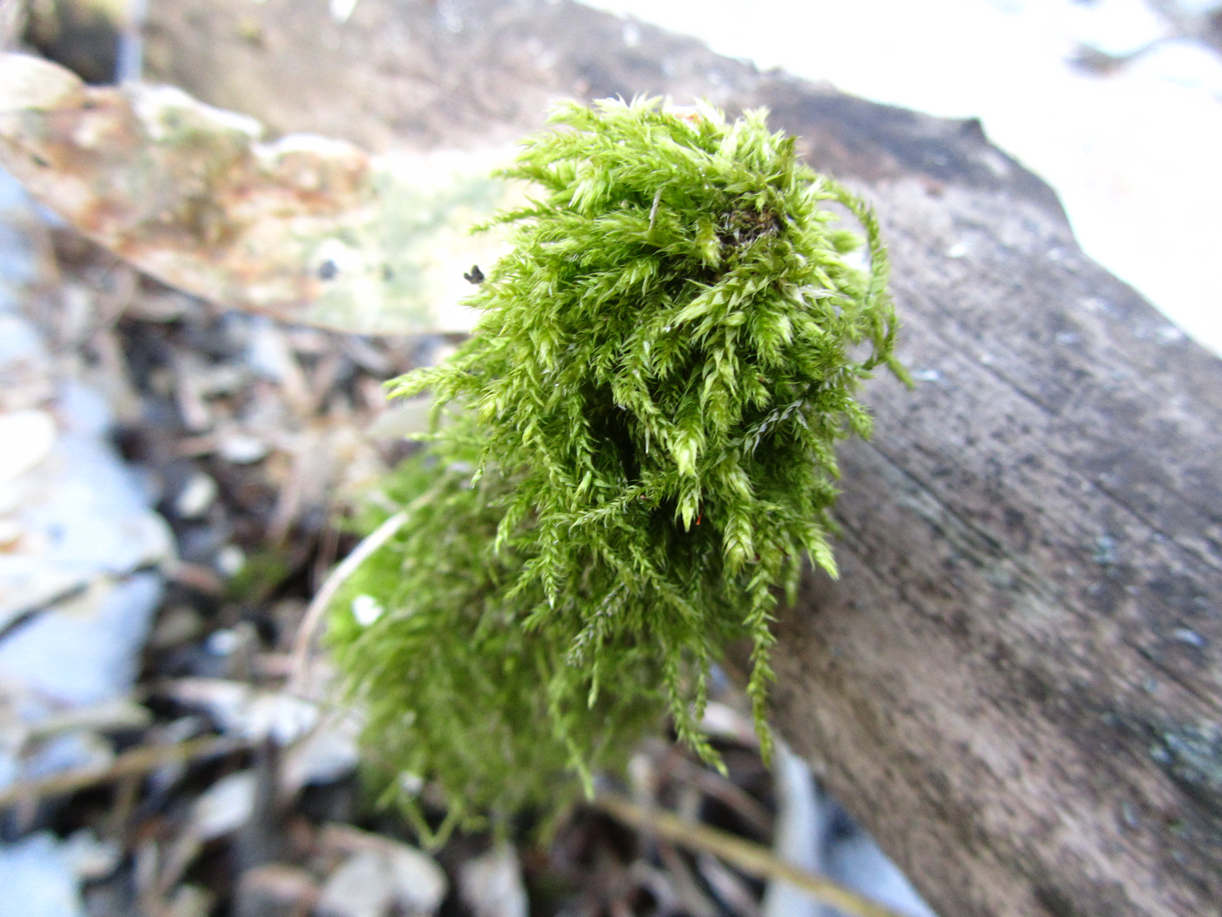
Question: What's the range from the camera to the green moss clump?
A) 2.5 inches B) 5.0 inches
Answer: A)

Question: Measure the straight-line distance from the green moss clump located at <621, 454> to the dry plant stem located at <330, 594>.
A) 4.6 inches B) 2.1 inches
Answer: B)

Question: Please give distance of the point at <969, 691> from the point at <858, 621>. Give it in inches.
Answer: 0.5 inches

